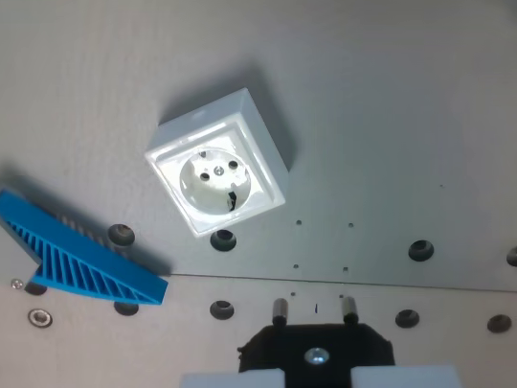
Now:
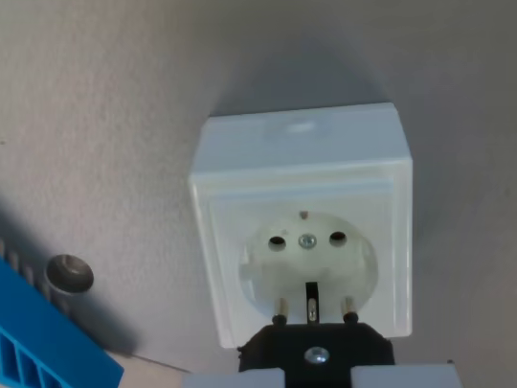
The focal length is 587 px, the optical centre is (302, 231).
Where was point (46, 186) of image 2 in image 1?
[93, 189]
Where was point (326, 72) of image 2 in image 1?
[206, 83]
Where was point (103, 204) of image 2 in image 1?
[124, 190]
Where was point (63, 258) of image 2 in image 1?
[116, 227]
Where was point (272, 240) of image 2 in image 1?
[202, 176]
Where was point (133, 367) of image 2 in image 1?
[173, 280]
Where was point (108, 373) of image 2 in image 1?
[159, 285]
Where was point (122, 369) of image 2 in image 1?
[166, 282]
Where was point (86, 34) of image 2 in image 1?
[86, 104]
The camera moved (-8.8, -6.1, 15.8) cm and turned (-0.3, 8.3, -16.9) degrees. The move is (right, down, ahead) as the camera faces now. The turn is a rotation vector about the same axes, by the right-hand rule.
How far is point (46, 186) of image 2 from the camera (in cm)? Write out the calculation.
Match in image 1: (93, 189)
Lens distortion: small
With the camera's turn undone = (93, 189) rotated by (0.3, -8.3, 16.9) degrees = (16, 107)
Shift in y = 107 - 186 = -79 px
Pixels from centre = 107 - 231 = -124 px
Depth = (focal length × move down - pixels from centre × move ahead) / shift = (587 × (-6.1) - (-124) × 15.8) / (-79) = (-3580.7 - (-1959.2)) / (-79) = -1621.5 / (-79) = 20.5 cm
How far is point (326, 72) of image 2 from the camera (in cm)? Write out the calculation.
Match in image 1: (206, 83)
Lens distortion: small
With the camera's turn undone = (206, 83) rotated by (0.3, -8.3, 16.9) degrees = (167, 40)
Shift in x = 167 - 326 = -159 px
Pixels from centre = 167 - 302 = -135 px
Depth = (focal length × move right - pixels from centre × move ahead) / shift = (587 × (-8.8) - (-135) × 15.8) / (-159) = (-5165.6 - (-2133)) / (-159) = -3032.6 / (-159) = 19.1 cm
